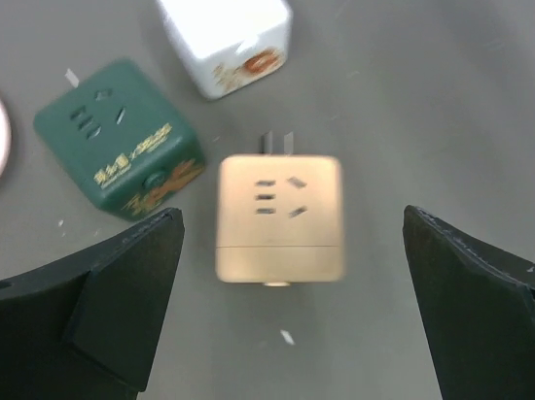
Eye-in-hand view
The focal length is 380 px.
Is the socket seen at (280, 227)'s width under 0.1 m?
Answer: yes
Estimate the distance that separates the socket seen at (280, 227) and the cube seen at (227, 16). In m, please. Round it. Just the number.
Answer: 0.11
